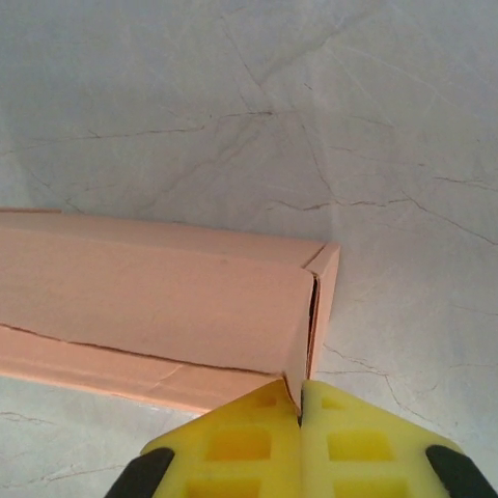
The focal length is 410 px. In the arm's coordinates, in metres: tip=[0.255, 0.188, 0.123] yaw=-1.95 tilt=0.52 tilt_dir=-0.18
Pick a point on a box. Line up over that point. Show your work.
Box: pixel (60, 324)
Where the gripper would land: (323, 334)
Offset right in the image ~ -0.069 m
Offset up in the image ~ 0.017 m
Image right, in the arm's axes = (cos(yaw), sin(yaw)) = (cos(-1.95), sin(-1.95)) = (-0.370, -0.929)
Image up, in the arm's axes = (-sin(yaw), cos(yaw)) = (0.929, -0.370)
Move = offset right * image right + offset up * image up = -0.069 * (-0.370, -0.929) + 0.017 * (0.929, -0.370) = (0.041, 0.058) m
New position = tip + move = (0.255, 0.188) + (0.041, 0.058) = (0.296, 0.246) m
Length of the move = sqrt(0.041**2 + 0.058**2) = 0.071 m
Lined up before the move (within 0.02 m)? 0.071 >= 0.02, so no
